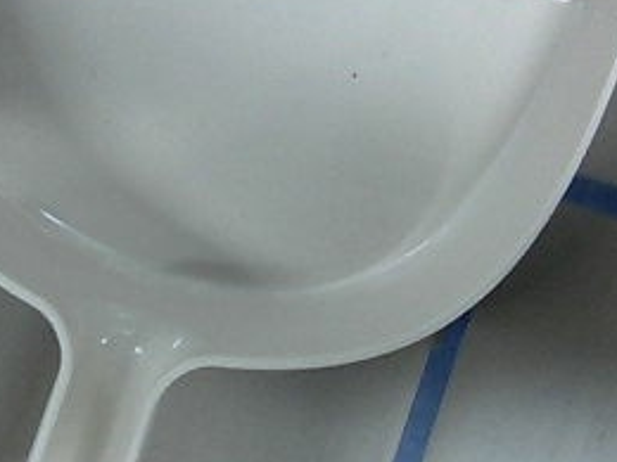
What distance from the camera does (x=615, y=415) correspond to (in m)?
0.39

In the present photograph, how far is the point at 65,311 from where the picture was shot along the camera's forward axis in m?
0.35

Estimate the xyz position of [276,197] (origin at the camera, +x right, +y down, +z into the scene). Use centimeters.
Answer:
(-1.1, -1.1, 37.2)

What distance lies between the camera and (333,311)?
35.9 centimetres

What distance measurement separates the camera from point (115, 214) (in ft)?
1.21

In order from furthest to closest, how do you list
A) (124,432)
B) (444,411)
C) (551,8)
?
(444,411) → (551,8) → (124,432)

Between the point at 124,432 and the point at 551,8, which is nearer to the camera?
the point at 124,432

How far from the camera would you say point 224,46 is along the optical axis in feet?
1.20

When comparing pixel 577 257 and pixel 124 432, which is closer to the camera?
pixel 124 432

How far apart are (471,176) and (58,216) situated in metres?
0.14

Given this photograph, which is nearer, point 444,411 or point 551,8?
point 551,8

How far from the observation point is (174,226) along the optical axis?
0.37m

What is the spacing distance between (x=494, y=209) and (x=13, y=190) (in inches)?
6.19

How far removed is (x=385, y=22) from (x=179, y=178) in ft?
0.27

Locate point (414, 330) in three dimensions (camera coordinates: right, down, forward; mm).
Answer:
(31, 30, 331)

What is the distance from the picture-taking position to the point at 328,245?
1.226ft

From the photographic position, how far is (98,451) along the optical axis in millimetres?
318

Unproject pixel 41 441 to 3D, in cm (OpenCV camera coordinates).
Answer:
(-7.7, 6.1, 31.5)

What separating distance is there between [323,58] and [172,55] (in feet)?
0.16

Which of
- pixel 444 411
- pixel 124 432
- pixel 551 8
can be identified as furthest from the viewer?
pixel 444 411

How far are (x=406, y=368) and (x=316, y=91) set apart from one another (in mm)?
100

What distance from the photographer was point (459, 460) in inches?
15.43

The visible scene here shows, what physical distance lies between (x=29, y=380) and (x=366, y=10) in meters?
0.17
